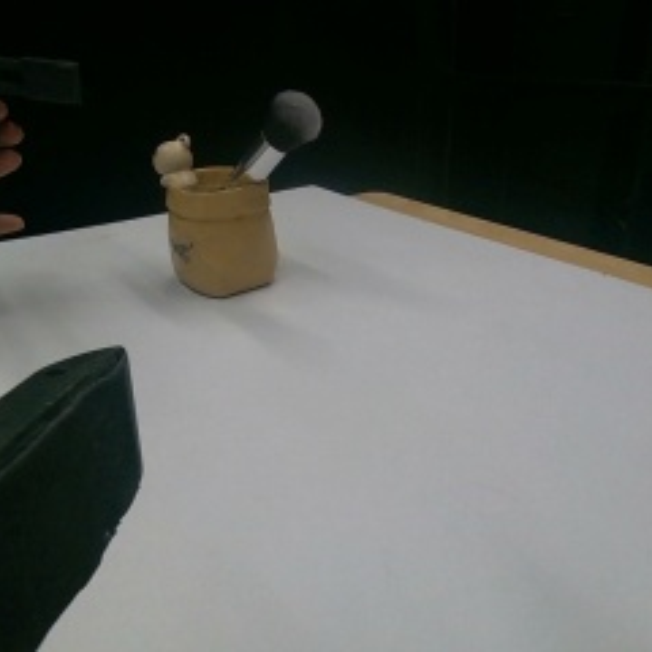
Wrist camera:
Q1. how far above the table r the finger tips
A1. Approx. 0.112 meters

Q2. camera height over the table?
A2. Approx. 0.167 meters

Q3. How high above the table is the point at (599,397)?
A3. Approx. 0.000 meters

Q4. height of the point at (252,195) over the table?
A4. Approx. 0.071 meters

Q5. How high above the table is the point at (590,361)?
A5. Approx. 0.000 meters

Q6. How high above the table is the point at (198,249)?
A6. Approx. 0.036 meters

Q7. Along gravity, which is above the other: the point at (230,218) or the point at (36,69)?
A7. The point at (36,69)

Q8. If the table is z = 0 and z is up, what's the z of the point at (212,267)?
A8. Approx. 0.024 meters

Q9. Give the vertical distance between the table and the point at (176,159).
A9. Approx. 0.091 meters

